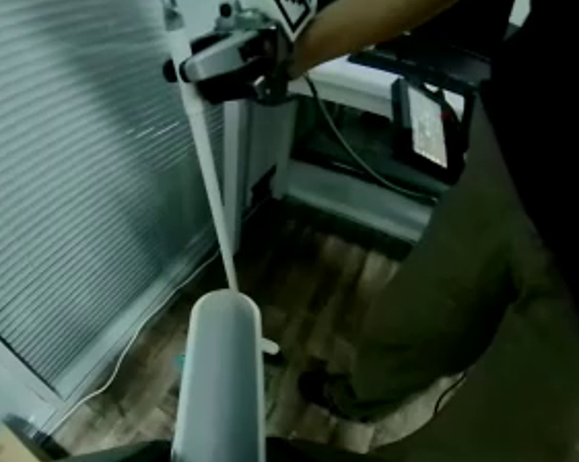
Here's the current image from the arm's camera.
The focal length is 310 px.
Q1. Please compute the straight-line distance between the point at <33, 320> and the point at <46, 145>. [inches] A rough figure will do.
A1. About 15 in apart.

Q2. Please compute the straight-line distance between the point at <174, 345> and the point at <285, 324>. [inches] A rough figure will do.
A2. About 15 in apart.

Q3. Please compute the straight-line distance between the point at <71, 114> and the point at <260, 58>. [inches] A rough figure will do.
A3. About 15 in apart.

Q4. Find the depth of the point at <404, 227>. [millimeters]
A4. The depth is 1503 mm.

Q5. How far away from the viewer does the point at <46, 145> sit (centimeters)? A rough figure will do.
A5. 47 cm.

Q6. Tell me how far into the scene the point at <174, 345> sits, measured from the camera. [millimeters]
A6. It's about 852 mm away.

